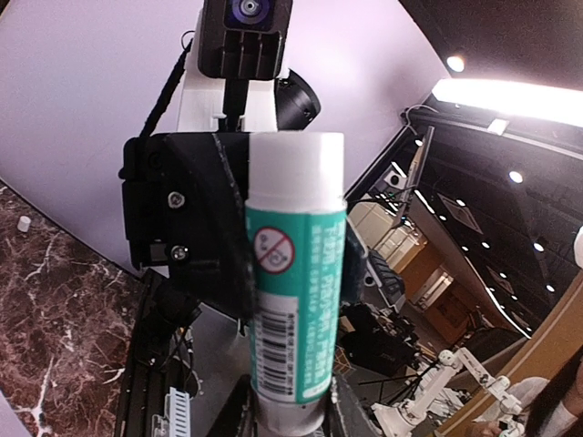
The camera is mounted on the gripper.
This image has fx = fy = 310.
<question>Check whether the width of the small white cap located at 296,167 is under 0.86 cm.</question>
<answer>No.</answer>
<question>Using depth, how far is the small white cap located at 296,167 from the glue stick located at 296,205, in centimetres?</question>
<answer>0.7</answer>
